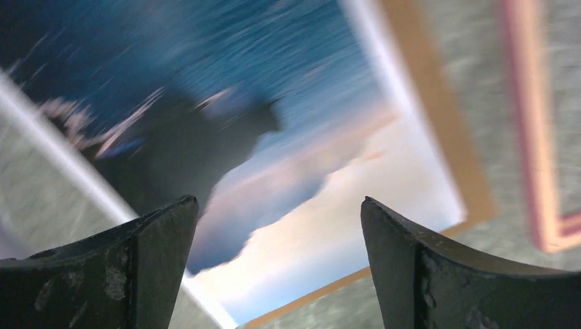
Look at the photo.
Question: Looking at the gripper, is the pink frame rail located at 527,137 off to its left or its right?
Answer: right

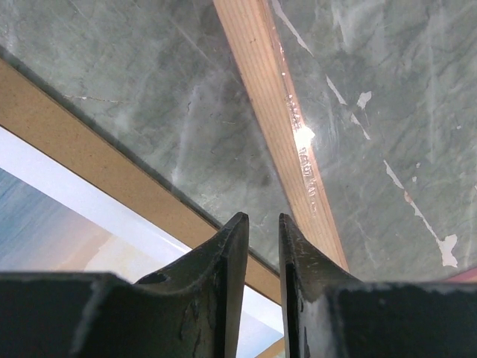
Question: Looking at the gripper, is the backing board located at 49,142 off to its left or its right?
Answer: left

